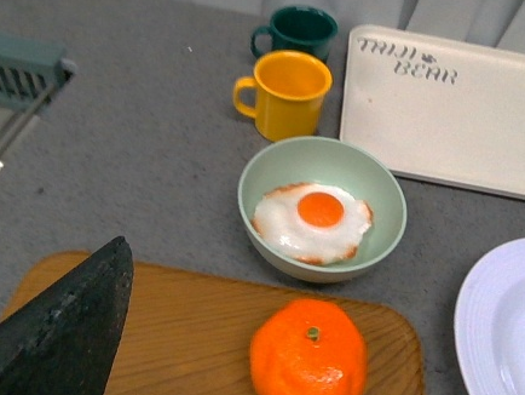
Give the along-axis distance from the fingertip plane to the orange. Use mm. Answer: Roughly 107 millimeters.
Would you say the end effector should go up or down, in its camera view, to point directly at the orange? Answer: Move the hand down.
